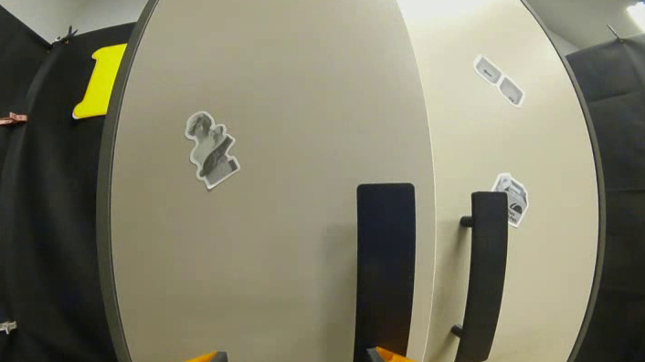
| point (459, 179) z distance from camera | 20 cm |
| camera depth of point (238, 191) | 19 cm |
| depth of point (283, 137) | 19 cm |
| depth at point (272, 291) | 17 cm |
| measured distance point (387, 301) to point (459, 179) | 12 cm |
